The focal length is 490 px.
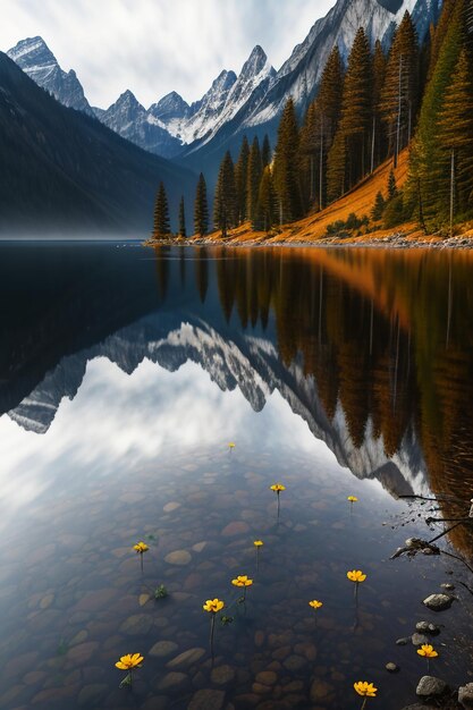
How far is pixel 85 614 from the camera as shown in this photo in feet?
15.1

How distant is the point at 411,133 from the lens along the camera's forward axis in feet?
247

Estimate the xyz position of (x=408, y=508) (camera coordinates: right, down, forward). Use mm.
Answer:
(2257, 2012, 6379)

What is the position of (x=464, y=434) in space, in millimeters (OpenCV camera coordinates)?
(4024, 1411, 8602)

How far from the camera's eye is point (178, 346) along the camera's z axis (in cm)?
1794

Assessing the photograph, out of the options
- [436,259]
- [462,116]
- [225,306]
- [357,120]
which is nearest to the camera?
[225,306]

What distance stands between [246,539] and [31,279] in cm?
4070

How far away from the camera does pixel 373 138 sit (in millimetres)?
74812

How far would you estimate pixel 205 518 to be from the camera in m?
6.26

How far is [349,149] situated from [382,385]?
7783cm

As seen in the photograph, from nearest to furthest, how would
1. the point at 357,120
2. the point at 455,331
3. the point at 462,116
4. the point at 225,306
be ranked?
the point at 455,331, the point at 225,306, the point at 462,116, the point at 357,120

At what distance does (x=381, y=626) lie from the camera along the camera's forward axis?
4.36 metres

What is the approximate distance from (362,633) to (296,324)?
15582 millimetres

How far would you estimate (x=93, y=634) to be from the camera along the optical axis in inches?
172

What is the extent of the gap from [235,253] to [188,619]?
228 feet

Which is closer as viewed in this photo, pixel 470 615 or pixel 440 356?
pixel 470 615

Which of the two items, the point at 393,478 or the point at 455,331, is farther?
the point at 455,331

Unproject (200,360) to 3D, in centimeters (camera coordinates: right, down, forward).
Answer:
(-118, 17, 1579)

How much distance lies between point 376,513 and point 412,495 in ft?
2.35

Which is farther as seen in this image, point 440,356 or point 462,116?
point 462,116

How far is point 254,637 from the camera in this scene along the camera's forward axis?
429 cm

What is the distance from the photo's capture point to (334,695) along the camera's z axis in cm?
373

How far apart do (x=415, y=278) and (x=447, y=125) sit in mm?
30508
